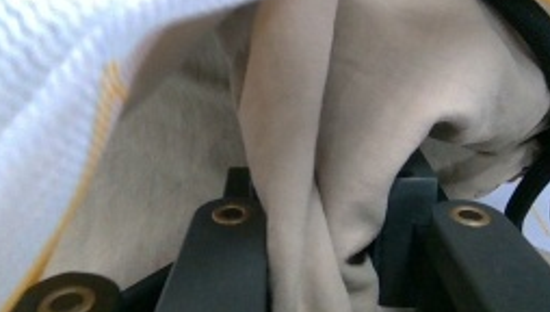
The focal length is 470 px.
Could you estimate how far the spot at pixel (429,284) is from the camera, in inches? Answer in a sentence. The z-distance from the camera to the spot at pixel (429,284) is 3.1 inches.
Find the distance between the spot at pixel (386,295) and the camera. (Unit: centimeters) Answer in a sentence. The camera sees the spot at pixel (386,295) at a depth of 8.4 centimeters.
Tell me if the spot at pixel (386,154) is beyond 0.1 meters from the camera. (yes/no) no
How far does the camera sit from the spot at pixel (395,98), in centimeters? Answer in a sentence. The z-distance from the camera to the spot at pixel (395,98) is 8.0 centimeters.
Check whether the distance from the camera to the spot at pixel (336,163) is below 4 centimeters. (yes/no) no
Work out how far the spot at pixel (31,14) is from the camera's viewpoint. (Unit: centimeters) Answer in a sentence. The range from the camera to the spot at pixel (31,14) is 5.2 centimeters.
